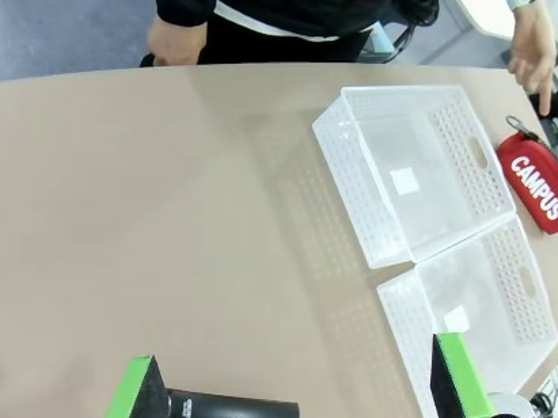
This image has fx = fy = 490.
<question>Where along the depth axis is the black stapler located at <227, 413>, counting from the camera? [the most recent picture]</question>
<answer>That's 0.373m.</answer>
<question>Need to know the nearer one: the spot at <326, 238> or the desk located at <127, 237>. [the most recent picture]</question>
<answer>Pretty sure it's the desk located at <127, 237>.</answer>
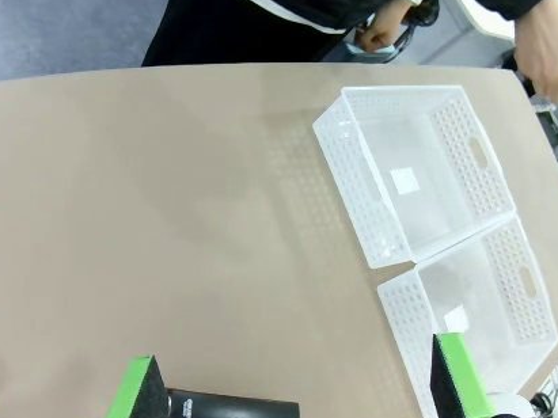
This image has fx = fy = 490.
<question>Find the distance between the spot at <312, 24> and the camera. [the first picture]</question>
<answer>Roughly 0.686m.</answer>
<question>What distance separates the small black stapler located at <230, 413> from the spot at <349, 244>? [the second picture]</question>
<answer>Around 0.265m.</answer>
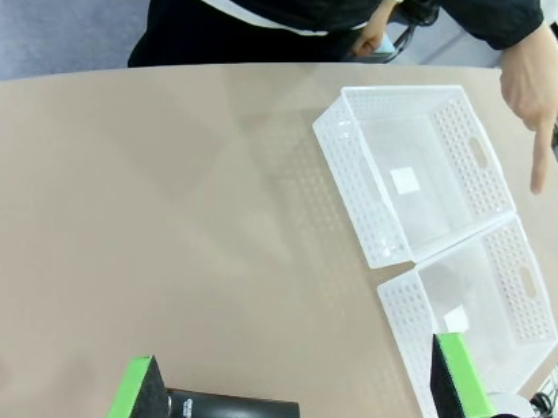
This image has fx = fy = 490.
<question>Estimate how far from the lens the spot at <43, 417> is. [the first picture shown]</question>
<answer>Estimated at 0.332m.</answer>
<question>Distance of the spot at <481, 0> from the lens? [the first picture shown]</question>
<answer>That's 1.158m.</answer>
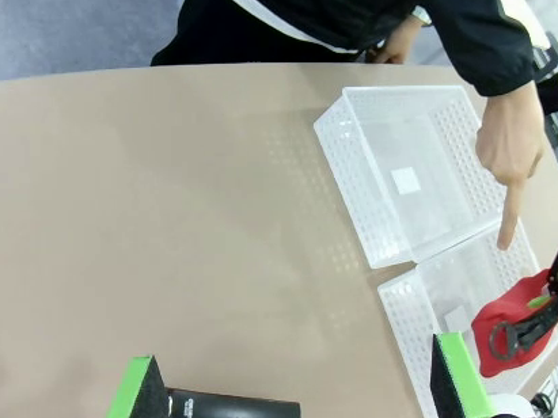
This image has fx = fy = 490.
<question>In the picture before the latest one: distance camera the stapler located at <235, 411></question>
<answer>Maybe 0.376m.</answer>
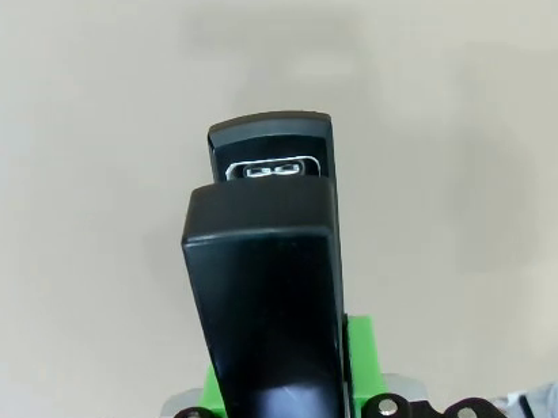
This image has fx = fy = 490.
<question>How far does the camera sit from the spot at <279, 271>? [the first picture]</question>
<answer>0.506m, roughly.</answer>
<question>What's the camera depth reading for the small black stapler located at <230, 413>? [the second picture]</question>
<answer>0.374m, roughly.</answer>
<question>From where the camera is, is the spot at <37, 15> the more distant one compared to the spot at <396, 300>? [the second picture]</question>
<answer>yes</answer>
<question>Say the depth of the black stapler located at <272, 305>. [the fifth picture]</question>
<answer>0.091m or so.</answer>
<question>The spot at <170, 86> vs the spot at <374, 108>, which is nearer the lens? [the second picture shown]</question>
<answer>The spot at <170, 86> is closer to the camera.</answer>
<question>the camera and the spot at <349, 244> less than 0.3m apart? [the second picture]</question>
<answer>no</answer>
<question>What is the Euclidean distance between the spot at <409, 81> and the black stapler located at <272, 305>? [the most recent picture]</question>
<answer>About 0.167m apart.</answer>
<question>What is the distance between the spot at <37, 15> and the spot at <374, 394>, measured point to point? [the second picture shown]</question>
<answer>About 1.517m apart.</answer>
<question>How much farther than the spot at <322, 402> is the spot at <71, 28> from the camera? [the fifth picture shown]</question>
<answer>Approximately 0.115m.</answer>
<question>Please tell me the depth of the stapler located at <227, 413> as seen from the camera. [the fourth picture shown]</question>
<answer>Somewhere near 0.373m.</answer>
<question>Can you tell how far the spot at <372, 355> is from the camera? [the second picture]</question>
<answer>The depth is 0.539m.</answer>
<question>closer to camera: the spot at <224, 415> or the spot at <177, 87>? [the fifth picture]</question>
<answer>It looks like the spot at <224, 415> is nearer.</answer>
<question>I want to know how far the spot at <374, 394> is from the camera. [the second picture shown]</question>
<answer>I'd estimate 0.521m.</answer>
